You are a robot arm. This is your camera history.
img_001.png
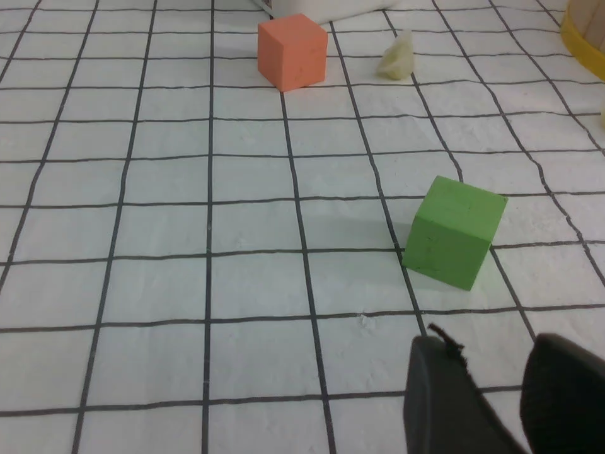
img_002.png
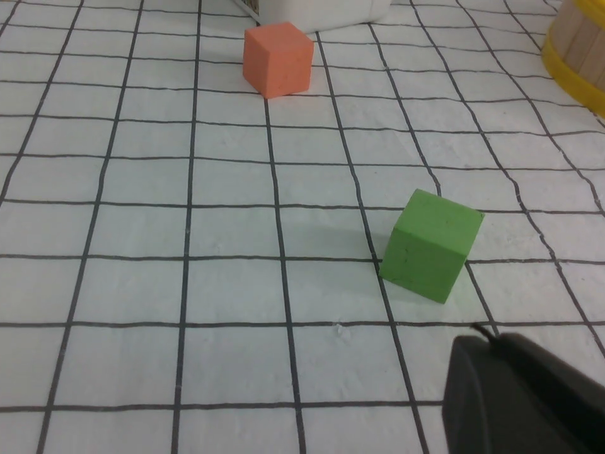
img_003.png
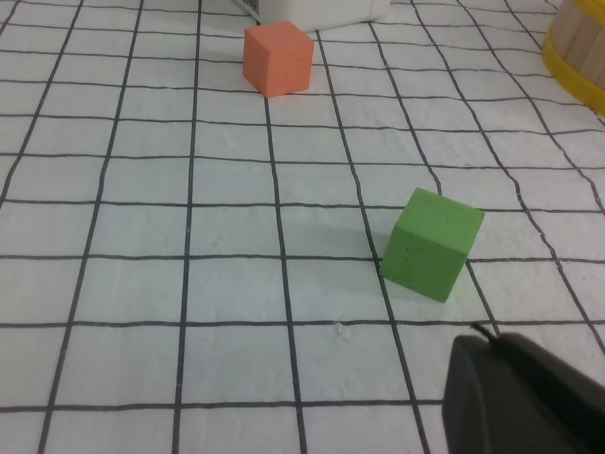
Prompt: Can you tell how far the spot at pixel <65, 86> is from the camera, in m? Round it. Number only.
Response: 0.41

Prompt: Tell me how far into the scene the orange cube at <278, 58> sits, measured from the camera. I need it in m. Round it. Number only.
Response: 0.41

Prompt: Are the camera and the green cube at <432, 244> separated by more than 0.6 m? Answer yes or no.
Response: No.

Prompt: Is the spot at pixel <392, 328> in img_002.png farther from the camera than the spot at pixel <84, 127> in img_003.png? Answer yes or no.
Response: No.

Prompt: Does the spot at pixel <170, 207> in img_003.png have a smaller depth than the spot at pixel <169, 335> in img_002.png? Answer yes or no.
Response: No.

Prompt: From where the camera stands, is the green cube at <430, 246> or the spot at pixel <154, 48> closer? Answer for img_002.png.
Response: green cube at <430, 246>

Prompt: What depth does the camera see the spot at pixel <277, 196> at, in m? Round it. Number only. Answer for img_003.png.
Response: 0.35

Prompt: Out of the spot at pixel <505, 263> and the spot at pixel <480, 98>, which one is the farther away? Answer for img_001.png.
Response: spot at pixel <480, 98>

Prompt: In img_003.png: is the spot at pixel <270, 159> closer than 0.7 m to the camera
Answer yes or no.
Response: Yes.

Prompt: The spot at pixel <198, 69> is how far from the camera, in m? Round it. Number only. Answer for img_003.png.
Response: 0.45

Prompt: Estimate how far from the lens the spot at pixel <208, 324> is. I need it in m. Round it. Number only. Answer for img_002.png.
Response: 0.28

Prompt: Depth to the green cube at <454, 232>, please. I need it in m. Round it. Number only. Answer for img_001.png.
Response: 0.28

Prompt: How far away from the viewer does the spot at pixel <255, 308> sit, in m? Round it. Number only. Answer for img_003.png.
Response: 0.29

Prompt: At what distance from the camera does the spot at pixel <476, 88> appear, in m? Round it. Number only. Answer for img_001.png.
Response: 0.46

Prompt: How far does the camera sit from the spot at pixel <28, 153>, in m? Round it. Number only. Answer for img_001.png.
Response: 0.37

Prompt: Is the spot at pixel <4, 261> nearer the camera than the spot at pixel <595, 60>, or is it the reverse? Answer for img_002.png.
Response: spot at pixel <4, 261>

